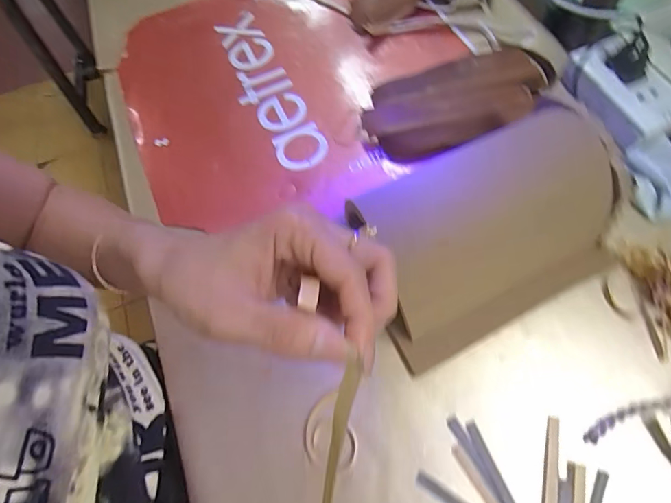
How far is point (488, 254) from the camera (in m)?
0.288
